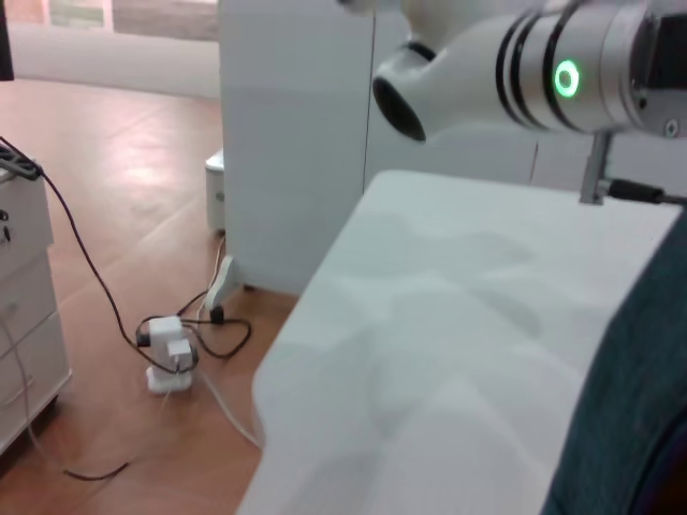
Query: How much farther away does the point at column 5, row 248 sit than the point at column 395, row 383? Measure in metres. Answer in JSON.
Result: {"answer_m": 0.82}
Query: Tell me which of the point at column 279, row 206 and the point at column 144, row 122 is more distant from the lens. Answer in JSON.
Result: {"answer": "point at column 144, row 122"}
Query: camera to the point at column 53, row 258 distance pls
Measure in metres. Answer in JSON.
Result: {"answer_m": 2.04}
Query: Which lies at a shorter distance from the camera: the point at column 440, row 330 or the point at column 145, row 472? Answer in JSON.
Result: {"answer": "point at column 440, row 330"}
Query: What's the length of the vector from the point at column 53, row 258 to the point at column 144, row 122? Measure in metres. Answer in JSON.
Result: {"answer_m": 1.43}
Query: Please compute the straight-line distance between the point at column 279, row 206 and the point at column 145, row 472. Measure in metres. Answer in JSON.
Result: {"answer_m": 0.71}
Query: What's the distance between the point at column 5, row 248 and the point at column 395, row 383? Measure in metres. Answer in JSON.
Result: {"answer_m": 1.04}
